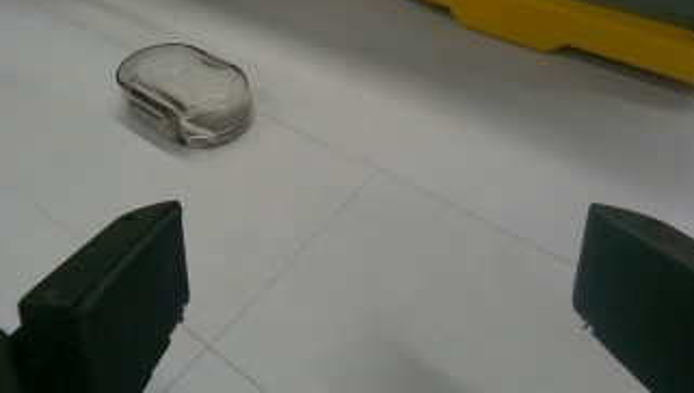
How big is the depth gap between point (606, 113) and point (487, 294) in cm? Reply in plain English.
It's 6.4 cm deeper.
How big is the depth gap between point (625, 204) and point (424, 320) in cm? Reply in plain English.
It's 3.4 cm deeper.
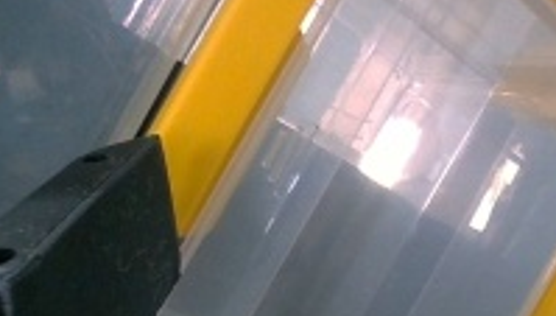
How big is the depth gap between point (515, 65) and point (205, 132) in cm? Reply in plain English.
It's 2.4 cm deeper.
